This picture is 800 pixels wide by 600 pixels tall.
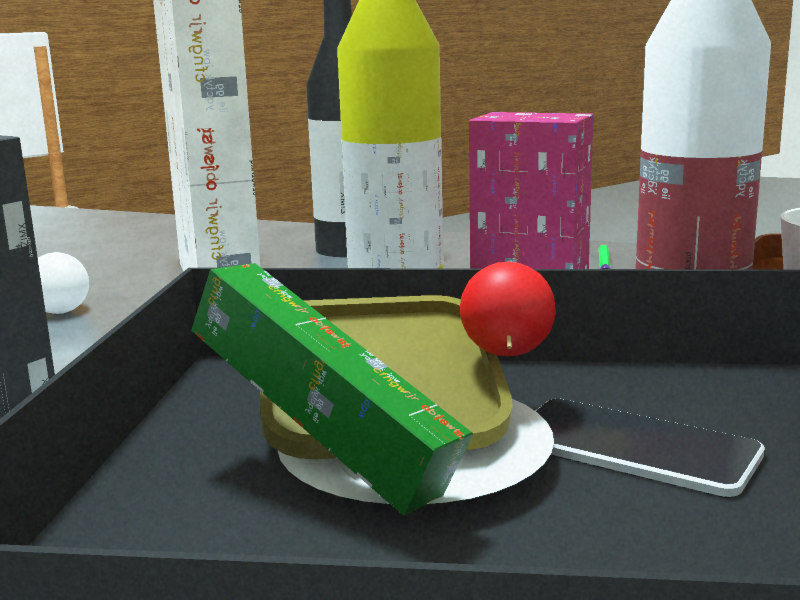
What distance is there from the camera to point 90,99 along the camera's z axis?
10.233ft

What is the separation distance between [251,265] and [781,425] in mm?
349

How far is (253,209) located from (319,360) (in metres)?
0.386

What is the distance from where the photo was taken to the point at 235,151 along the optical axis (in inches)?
32.98

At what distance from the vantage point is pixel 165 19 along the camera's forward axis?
2.830 feet

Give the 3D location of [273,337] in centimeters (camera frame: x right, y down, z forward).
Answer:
(-6.9, 2.0, 51.8)

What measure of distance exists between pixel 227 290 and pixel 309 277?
0.649ft

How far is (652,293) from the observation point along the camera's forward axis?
702 mm

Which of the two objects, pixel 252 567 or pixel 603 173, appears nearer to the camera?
pixel 252 567

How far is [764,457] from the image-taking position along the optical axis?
56.7cm

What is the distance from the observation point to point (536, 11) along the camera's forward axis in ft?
13.616

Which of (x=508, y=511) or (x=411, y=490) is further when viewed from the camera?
(x=508, y=511)

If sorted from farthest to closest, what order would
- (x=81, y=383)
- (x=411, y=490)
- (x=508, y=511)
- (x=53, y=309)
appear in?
(x=53, y=309), (x=81, y=383), (x=508, y=511), (x=411, y=490)

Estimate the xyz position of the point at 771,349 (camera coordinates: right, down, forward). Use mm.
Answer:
(275, 37, 704)

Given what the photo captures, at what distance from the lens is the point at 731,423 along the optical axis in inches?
24.12

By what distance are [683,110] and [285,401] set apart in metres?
0.364

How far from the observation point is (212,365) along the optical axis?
2.429 feet
